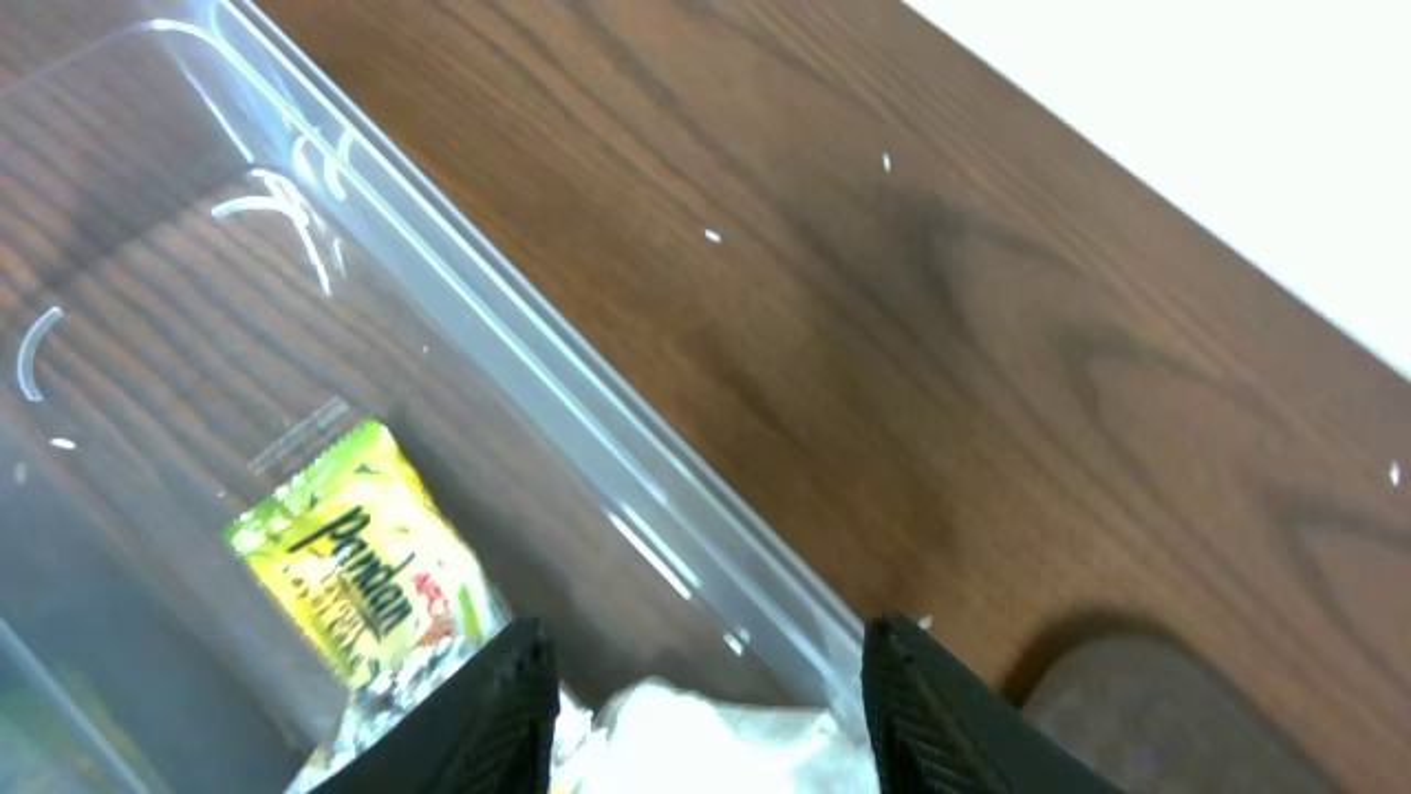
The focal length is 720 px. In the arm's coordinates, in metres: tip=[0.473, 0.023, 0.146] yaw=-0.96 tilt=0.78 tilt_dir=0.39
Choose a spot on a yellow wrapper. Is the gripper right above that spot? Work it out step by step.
Yellow wrapper: at (349, 548)
Going straight down, the gripper lands at: (610, 629)
Gap right in the picture ≈ -0.082 m
Gap up in the picture ≈ 0.023 m
Picture right, in the arm's axes = (cos(yaw), sin(yaw)) = (cos(-0.96), sin(-0.96)) = (0.574, -0.819)
Picture up, in the arm's axes = (-sin(yaw), cos(yaw)) = (0.819, 0.574)
Move = gap right * picture right + gap up * picture up = -0.082 * (0.574, -0.819) + 0.023 * (0.819, 0.574) = (-0.028, 0.080) m
Goal = tip + move = (0.473, 0.023) + (-0.028, 0.080) = (0.445, 0.103) m
Length of the move = sqrt((-0.028)^2 + 0.080^2) = 0.085 m
Lined up (within 0.02 m)? 0.085 >= 0.02, so no
